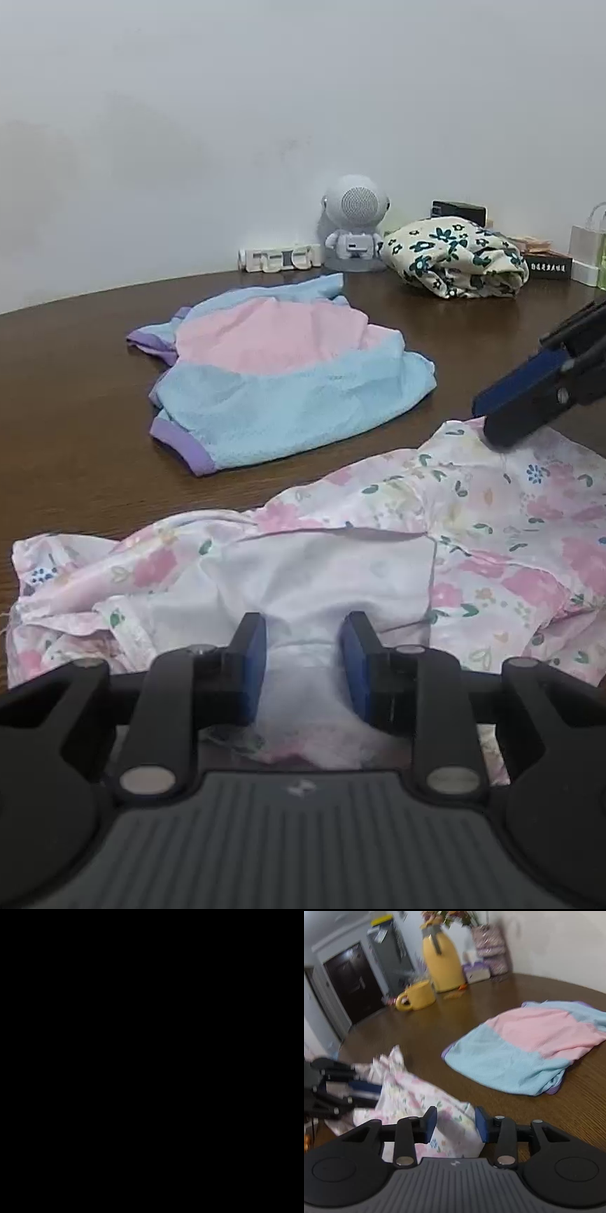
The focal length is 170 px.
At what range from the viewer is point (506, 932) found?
57.3 centimetres

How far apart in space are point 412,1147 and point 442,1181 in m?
0.025

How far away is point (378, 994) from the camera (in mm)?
3838

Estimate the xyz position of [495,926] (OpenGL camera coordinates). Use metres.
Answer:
(0.169, 0.577, -0.551)

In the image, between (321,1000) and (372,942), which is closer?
(372,942)

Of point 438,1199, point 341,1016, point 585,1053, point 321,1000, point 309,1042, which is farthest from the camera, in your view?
point 341,1016

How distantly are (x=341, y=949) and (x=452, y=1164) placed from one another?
4767 mm

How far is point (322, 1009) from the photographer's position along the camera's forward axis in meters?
2.741

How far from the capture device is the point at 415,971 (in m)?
2.485

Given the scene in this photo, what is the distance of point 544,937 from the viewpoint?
0.430 meters

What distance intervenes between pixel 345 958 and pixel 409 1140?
188.26 inches

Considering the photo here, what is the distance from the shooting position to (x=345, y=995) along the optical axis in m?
3.488

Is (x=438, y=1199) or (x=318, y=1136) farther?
(x=318, y=1136)

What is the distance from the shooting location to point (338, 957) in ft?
9.722

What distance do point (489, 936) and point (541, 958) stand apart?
9.22 inches

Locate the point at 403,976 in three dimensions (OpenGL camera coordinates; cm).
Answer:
(-85.4, 142.8, -254.3)

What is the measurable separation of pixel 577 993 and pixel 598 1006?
9.8 cm

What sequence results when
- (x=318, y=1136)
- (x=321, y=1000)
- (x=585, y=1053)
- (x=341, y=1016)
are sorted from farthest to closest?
1. (x=341, y=1016)
2. (x=321, y=1000)
3. (x=318, y=1136)
4. (x=585, y=1053)

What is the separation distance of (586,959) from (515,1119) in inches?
20.67

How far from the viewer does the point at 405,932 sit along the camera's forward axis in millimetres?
1936

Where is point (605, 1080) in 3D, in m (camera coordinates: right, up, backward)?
(0.192, -0.022, -0.158)

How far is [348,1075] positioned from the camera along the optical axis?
0.242 m

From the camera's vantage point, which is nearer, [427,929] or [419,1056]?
[419,1056]
